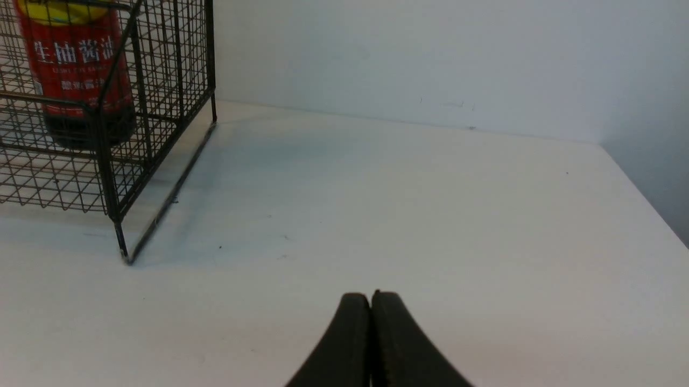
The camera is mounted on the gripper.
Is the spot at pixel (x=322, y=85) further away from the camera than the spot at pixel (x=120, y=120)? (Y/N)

Y

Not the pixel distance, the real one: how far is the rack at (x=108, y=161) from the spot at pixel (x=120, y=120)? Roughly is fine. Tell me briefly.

Around 9 centimeters.

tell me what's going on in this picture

a black wire rack stands on a plain, pale surface, holding a container with a red label and a yellow top. the rest of the surface is empty, with a plain wall behind it. the dark tips of a gripper poke in at the bottom.

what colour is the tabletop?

white or pale grey

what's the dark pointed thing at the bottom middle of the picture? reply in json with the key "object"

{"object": "gripper fingers"}

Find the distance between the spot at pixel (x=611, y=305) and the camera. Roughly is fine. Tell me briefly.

35 centimeters.

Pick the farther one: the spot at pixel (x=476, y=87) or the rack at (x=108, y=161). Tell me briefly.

Looks like the spot at pixel (x=476, y=87).

